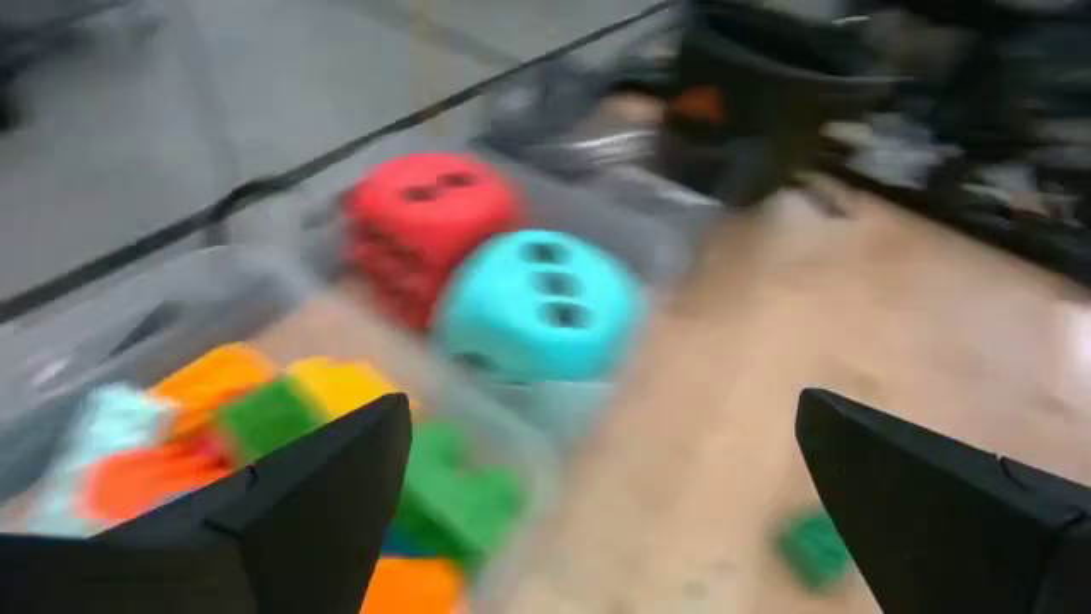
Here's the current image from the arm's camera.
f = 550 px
Moving the green brick at (270, 417) over to the teal die at (539, 312) requires a horizontal shift in the frame to the right.
Sliding the red die at (433, 202) over to the green brick at (270, 417) would move it in the image in this vertical direction: down.
Vertical direction of the green brick at (270, 417) from the teal die at (539, 312) in the frame: down
